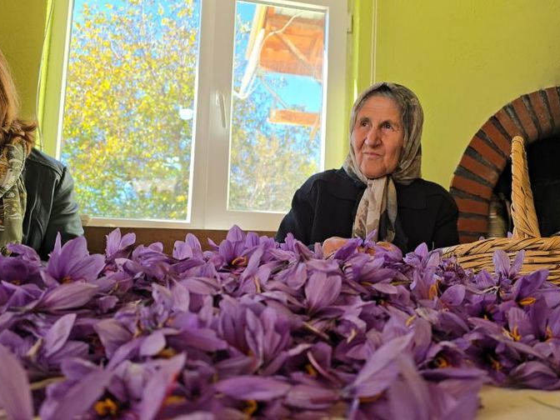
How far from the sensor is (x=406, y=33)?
7.07ft

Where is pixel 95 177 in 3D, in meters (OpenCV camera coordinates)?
(-0.69, -0.12, 2.01)

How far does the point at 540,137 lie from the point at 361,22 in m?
0.88

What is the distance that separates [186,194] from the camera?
2.07 m

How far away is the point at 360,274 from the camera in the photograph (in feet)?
1.10

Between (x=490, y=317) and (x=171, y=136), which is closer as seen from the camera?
(x=490, y=317)

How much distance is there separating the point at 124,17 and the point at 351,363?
6.83 feet

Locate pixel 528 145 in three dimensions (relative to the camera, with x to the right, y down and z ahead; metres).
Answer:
(1.07, -0.28, 2.23)

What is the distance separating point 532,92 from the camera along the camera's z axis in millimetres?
2176

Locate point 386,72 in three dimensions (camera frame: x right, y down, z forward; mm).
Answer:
(433, -559, 2135)

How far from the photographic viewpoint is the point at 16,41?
1.84 m

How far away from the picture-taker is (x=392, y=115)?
4.74 ft

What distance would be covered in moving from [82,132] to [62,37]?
35 centimetres

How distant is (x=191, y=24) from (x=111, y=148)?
0.58 m

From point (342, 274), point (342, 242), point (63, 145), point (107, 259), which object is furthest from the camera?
point (63, 145)

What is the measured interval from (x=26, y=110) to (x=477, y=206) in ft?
5.58

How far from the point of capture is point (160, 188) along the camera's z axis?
6.75ft

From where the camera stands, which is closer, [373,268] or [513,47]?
[373,268]

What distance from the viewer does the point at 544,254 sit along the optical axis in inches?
29.8

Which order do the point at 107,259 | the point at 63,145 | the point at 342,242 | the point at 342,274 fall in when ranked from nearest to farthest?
1. the point at 342,274
2. the point at 107,259
3. the point at 342,242
4. the point at 63,145

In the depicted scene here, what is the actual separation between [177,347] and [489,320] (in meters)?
0.23

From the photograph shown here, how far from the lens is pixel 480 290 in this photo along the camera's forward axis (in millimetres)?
406

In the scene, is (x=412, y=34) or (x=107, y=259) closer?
(x=107, y=259)
